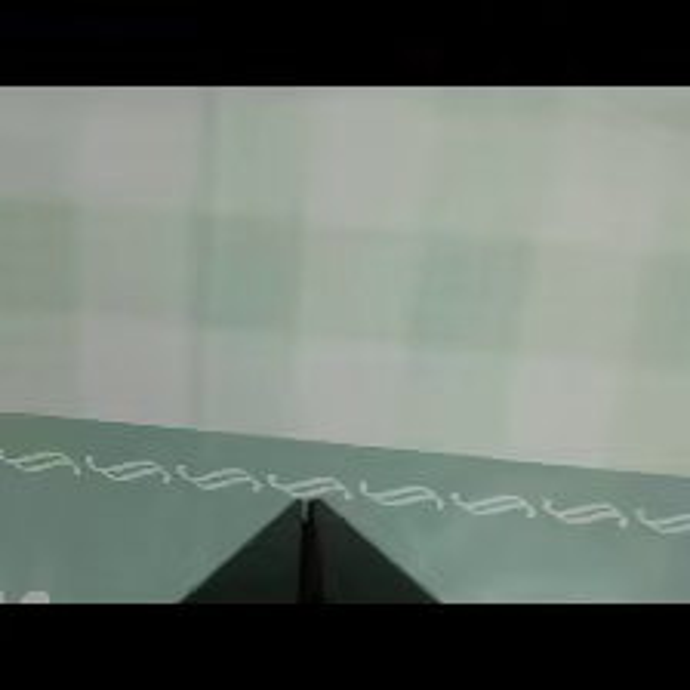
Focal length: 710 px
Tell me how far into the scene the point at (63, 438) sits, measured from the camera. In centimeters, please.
It's about 29cm away.
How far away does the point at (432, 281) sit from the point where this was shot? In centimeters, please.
Roughly 26cm.
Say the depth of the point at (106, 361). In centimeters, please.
Maybe 28cm.
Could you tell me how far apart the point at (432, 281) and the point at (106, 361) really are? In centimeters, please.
About 13cm.
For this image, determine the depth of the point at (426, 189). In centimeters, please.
Its depth is about 25cm.
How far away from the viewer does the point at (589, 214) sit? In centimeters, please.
25cm.
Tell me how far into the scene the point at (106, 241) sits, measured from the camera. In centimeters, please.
Looks like 26cm.
